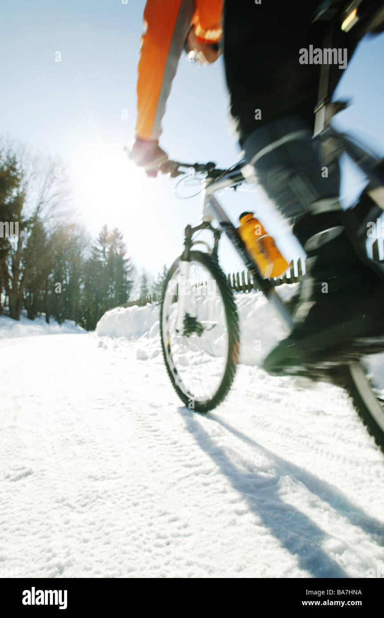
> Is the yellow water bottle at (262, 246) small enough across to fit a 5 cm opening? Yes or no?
no
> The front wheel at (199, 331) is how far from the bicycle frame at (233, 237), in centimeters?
In the real scene, the bicycle frame at (233, 237) and the front wheel at (199, 331) are separated by 46.8 cm, point to point.
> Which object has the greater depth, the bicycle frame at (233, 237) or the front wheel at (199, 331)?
Given the bicycle frame at (233, 237) and the front wheel at (199, 331), the farther one from the lens is the front wheel.
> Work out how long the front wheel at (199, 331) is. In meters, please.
Measured end to end, the front wheel at (199, 331) is approximately 0.680 m.
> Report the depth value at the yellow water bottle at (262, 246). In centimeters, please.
The yellow water bottle at (262, 246) appears at a camera distance of 83.1 cm.
